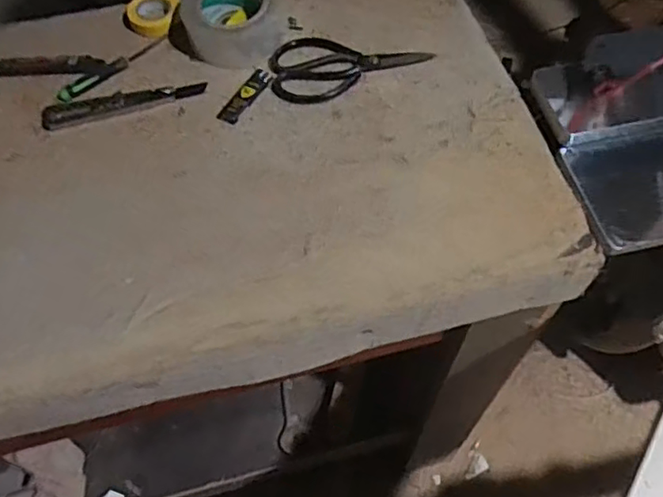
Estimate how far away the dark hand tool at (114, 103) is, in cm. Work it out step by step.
Edges: (41, 120), (207, 83)
Physical span across the line of sight ≈ 19.5 cm
Span in pixels = √((207 − 41)² + (120 − 83)²) = 170 px
Focal length ≈ 630 px
Depth = focal length × physical span ÷ span in pixels = 630 × 19.5 ÷ 170 = 72.3 cm
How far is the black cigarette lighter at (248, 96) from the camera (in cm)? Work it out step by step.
Edges: (266, 71), (224, 121)
Physical span across the line of sight ≈ 7.5 cm
Span in pixels = √((266 − 224)² + (121 − 71)²) = 65 px
Depth = focal length × physical span ÷ span in pixels = 630 × 7.5 ÷ 65 = 72.7 cm
